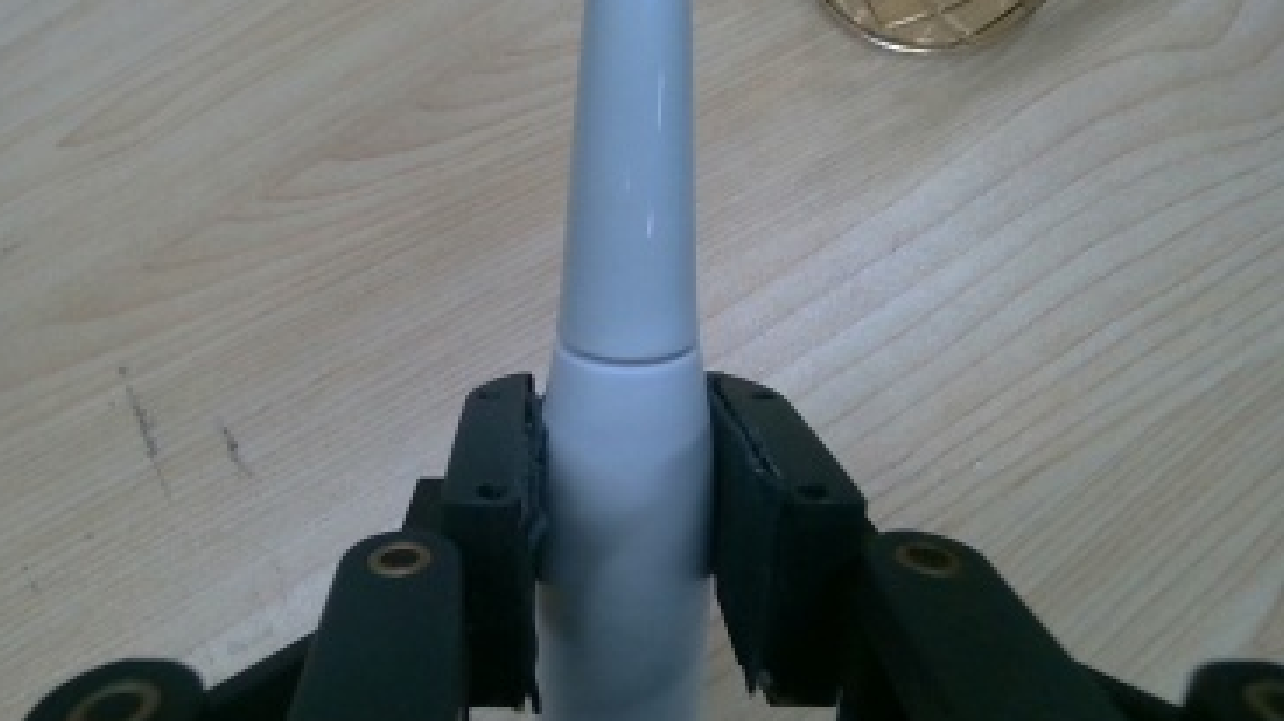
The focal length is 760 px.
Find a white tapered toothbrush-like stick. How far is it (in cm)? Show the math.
Pixel: (621, 596)
Edge pixels: (547, 393), (705, 397)
Span in pixels = √((705 - 547)² + (397 - 393)²) = 158 px
Actual span ≈ 1.9 cm
Distance from the camera = focal length × actual span / span in pixels = 760 × 1.9 / 158 = 9.1 cm
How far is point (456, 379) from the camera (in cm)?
20.3
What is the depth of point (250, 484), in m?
0.201
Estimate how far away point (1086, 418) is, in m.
0.184
